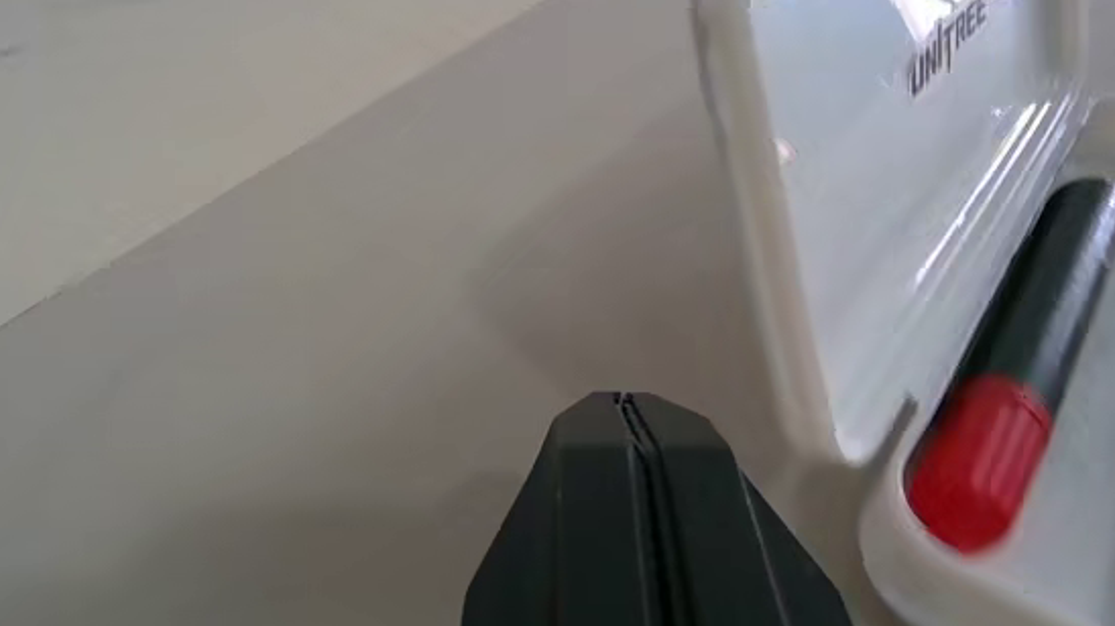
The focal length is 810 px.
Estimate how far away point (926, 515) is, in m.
0.127
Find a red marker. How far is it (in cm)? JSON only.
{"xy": [985, 448], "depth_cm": 13.1}
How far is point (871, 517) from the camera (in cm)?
12.8
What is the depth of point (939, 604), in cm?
11.6
